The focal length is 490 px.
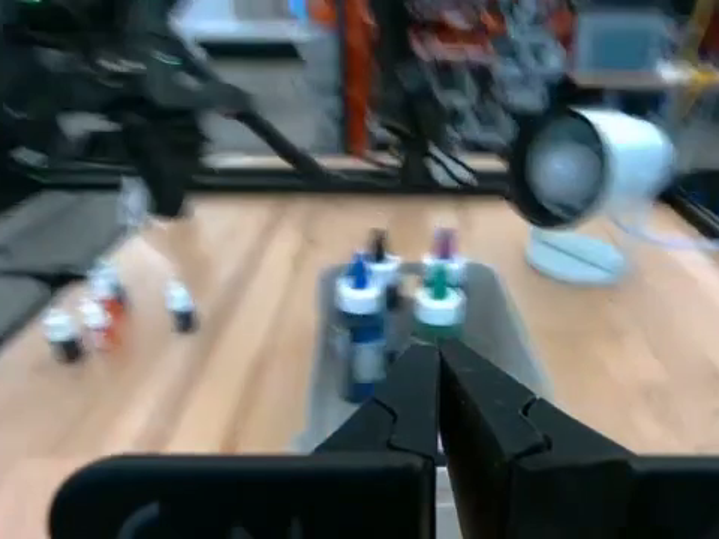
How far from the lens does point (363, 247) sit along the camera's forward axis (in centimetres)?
57.6

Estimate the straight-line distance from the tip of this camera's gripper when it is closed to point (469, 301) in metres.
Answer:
0.276

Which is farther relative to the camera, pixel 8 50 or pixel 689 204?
pixel 689 204

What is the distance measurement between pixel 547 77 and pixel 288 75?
6.941 ft

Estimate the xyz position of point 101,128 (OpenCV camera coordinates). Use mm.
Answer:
(-214, -118, 416)

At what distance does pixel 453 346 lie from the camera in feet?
0.317

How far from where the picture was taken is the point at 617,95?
6.842ft

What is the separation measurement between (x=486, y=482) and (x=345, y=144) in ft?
8.945

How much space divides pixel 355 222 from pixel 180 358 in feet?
0.979

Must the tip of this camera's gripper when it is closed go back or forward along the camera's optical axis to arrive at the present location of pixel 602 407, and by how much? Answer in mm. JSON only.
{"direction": "forward", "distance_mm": 240}

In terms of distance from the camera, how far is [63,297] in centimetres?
50.3

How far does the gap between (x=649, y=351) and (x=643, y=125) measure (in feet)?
0.713

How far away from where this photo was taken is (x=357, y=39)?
2.352 m

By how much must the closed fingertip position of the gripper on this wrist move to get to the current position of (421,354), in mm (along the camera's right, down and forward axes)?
(-5, -3, -15)

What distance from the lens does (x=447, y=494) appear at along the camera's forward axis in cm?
29.2

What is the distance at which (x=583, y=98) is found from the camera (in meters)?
2.092

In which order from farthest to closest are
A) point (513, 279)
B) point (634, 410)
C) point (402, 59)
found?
point (402, 59) > point (513, 279) > point (634, 410)

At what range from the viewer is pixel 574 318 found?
0.443 meters

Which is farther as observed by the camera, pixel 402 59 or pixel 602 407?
pixel 402 59

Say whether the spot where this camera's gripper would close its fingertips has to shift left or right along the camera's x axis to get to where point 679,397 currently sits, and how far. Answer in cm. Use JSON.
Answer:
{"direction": "right", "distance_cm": 22.7}

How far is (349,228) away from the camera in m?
0.621

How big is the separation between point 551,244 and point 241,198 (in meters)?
0.435

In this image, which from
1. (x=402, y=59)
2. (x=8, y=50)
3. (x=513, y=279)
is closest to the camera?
(x=8, y=50)

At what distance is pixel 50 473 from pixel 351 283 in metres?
0.231

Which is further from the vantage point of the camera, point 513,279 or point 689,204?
point 689,204

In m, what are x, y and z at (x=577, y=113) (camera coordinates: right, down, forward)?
(0.196, -0.141, 0.424)

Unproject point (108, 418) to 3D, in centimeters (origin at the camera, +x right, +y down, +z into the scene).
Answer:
(-18.3, 10.9, 36.3)
